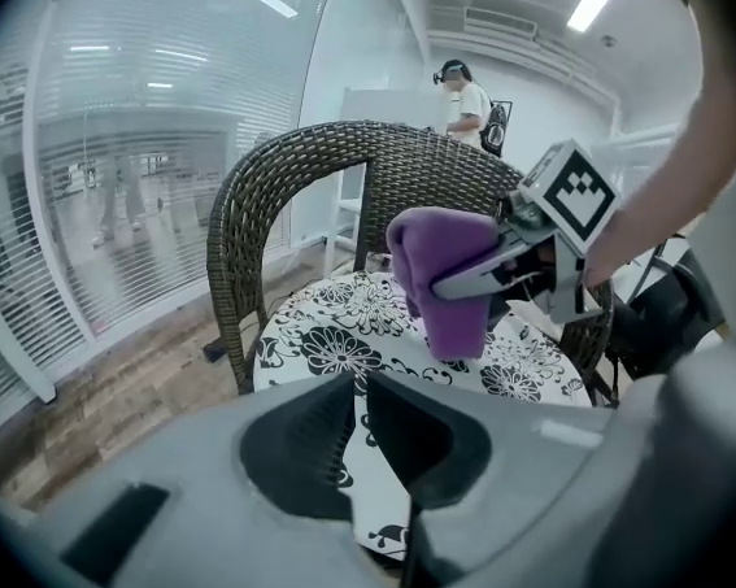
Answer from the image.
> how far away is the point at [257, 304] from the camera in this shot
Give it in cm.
Looks like 20.3 centimeters.
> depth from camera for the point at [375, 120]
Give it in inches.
Close to 19.2 inches.
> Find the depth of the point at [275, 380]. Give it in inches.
I'd estimate 5.6 inches.
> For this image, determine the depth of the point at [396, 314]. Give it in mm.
That's 299 millimeters.
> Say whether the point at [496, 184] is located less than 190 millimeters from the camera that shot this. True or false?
false
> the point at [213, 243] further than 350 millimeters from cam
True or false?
false
